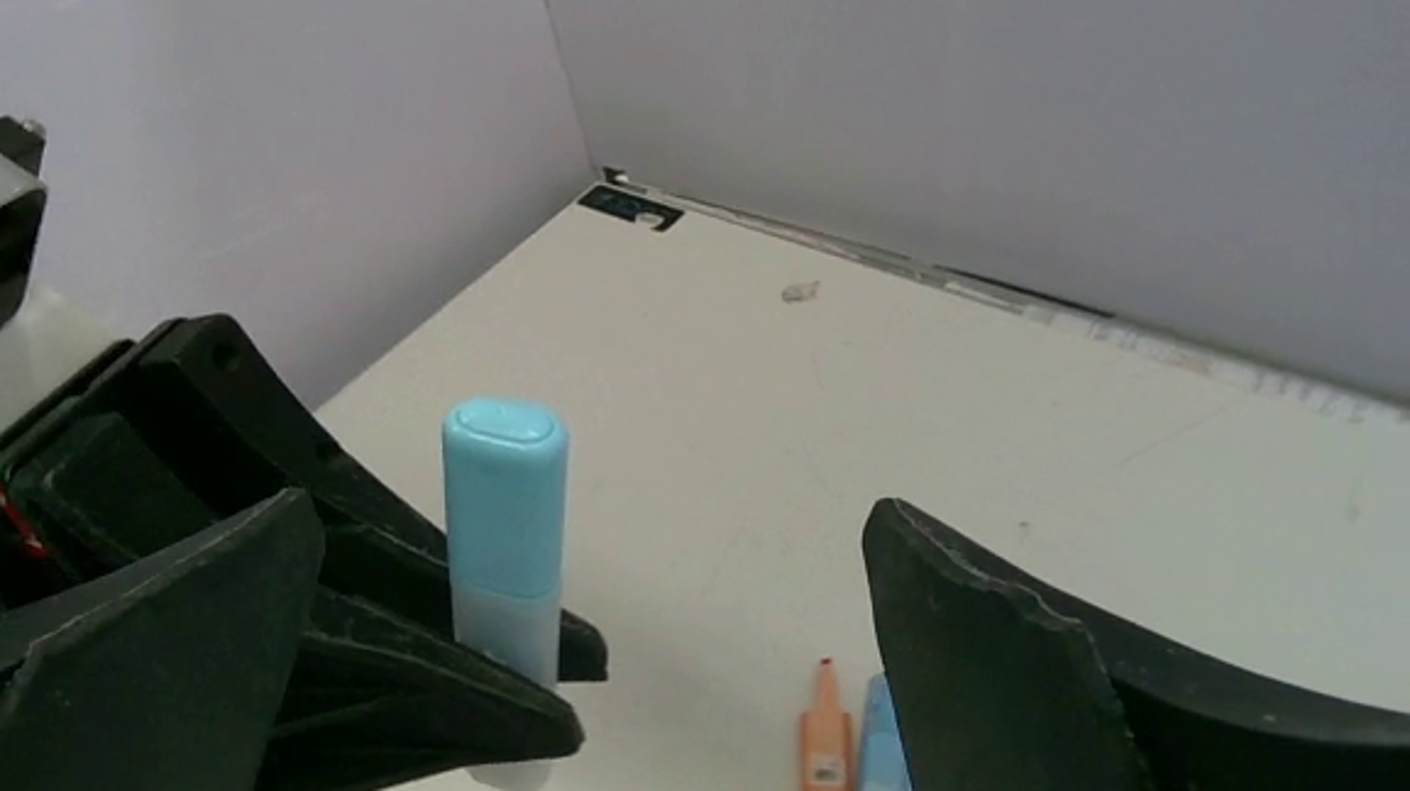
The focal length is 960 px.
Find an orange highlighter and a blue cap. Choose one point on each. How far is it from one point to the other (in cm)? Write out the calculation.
Orange highlighter: pixel (827, 723), depth ≈ 49.6 cm
Blue cap: pixel (507, 447), depth ≈ 16.7 cm
Offset in the image plane ≈ 19.8 cm
Depth offset = 49.6 - 16.7 = 32.9 cm
Distance = √(offset in the image plane² + depth offset²) = √(19.8² + 32.9²) = 38.4 cm
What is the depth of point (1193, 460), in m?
0.573
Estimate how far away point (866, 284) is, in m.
0.745
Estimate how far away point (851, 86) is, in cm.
70.5
